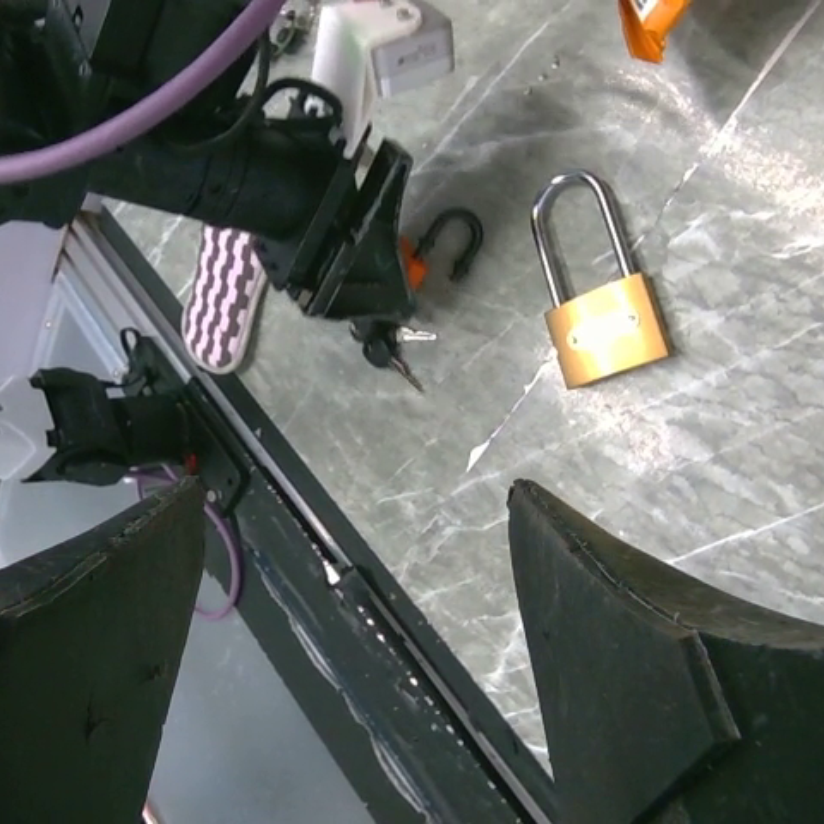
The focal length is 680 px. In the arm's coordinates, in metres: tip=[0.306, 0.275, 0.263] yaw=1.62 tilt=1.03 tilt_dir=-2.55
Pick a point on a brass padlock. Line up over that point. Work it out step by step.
Brass padlock: at (605, 330)
Where the gripper would land: (702, 426)
Gap right in the image ≈ -0.044 m
Gap up in the image ≈ 0.049 m
Image right, in the arm's axes = (cos(yaw), sin(yaw)) = (cos(1.62), sin(1.62)) = (-0.049, 0.999)
Image up, in the arm's axes = (-sin(yaw), cos(yaw)) = (-0.999, -0.049)
Move = gap right × image right + gap up × image up = -0.044 × (-0.049, 0.999) + 0.049 × (-0.999, -0.049) = (-0.047, -0.046) m
Target = tip + move = (0.306, 0.275) + (-0.047, -0.046) = (0.259, 0.229) m
Length of the move = √((-0.047)² + (-0.046)²) = 0.066 m
Already lined up (within 0.02 m)? 0.066 ≥ 0.02, so no
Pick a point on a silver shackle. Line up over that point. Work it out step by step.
Silver shackle: at (575, 179)
Where the gripper would land: (702, 426)
Gap right in the image ≈ -0.066 m
Gap up in the image ≈ 0.132 m
Image right, in the arm's axes = (cos(yaw), sin(yaw)) = (cos(1.62), sin(1.62)) = (-0.049, 0.999)
Image up, in the arm's axes = (-sin(yaw), cos(yaw)) = (-0.999, -0.049)
Move = gap right × image right + gap up × image up = -0.066 × (-0.049, 0.999) + 0.132 × (-0.999, -0.049) = (-0.129, -0.072) m
Target = tip + move = (0.306, 0.275) + (-0.129, -0.072) = (0.177, 0.203) m
Length of the move = √((-0.129)² + (-0.072)²) = 0.148 m
Already lined up (within 0.02 m)? 0.148 ≥ 0.02, so no
